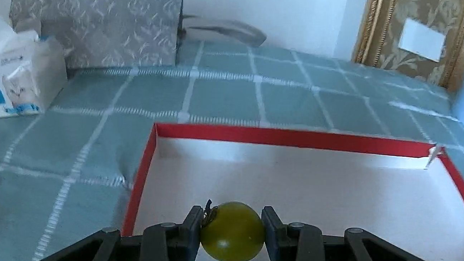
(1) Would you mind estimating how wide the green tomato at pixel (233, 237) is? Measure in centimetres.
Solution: 2.8
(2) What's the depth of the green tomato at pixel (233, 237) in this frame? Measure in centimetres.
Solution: 11.9
